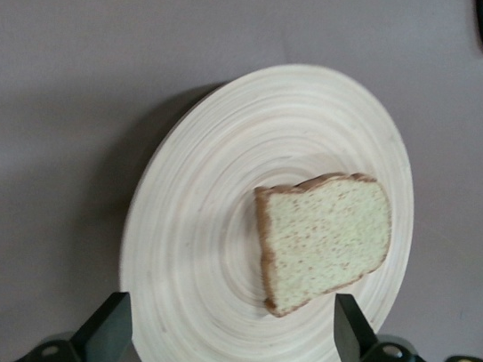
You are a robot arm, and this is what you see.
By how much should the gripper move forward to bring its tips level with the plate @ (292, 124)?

Around 13.9 centimetres to go.

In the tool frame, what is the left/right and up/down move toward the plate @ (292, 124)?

Go 4.2 centimetres to the right and 10.1 centimetres up.

